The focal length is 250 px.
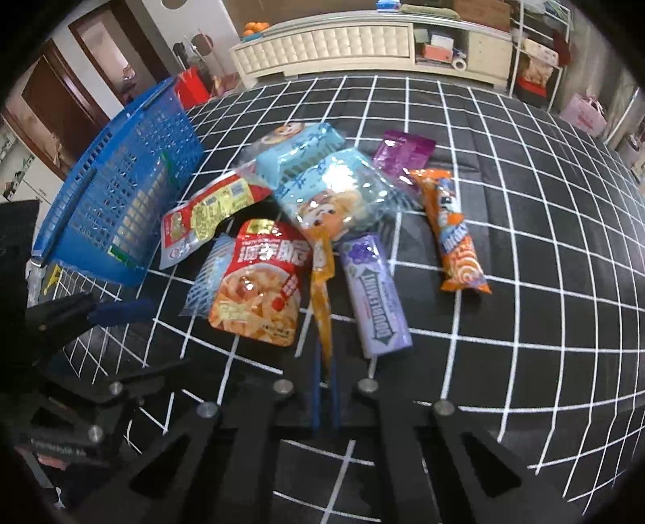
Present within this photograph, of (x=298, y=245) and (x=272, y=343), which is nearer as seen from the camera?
(x=272, y=343)

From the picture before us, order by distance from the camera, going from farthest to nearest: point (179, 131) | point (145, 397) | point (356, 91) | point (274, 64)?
point (274, 64) > point (356, 91) > point (179, 131) > point (145, 397)

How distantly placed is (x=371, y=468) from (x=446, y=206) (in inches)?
7.26

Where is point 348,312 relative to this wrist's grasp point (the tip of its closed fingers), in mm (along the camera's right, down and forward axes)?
(16, -10, 38)

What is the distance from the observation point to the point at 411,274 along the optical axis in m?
0.17

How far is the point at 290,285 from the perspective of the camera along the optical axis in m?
0.17

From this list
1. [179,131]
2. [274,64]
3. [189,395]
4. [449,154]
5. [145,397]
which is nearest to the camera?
[145,397]

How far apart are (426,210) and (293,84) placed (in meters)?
0.35

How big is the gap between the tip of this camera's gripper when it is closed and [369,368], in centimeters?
4.3

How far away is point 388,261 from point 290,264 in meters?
0.07

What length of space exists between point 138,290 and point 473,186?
1.197ft

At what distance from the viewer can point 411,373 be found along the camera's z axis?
14.2cm

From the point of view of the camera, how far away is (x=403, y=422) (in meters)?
0.06

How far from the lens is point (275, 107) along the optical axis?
12.19 inches

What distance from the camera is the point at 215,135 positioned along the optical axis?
315mm

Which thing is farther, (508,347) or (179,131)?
(179,131)

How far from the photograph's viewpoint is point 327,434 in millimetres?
136

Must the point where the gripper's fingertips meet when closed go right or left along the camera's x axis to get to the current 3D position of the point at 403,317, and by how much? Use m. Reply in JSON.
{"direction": "right", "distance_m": 0.047}

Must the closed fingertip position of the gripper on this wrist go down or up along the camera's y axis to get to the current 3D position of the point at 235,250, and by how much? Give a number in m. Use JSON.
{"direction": "up", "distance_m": 0.054}

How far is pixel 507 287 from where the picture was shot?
5.77 inches

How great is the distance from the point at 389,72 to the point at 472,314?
158.1 cm

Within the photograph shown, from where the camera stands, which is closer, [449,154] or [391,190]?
[391,190]

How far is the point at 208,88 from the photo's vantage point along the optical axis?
4.776ft

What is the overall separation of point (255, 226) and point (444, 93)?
0.33m

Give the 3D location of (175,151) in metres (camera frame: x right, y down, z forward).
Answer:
(-0.183, -0.150, 0.237)

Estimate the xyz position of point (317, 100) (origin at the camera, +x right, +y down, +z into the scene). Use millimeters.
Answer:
(-9, -250, 293)

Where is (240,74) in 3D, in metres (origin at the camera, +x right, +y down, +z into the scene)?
(-0.582, -1.394, 1.234)
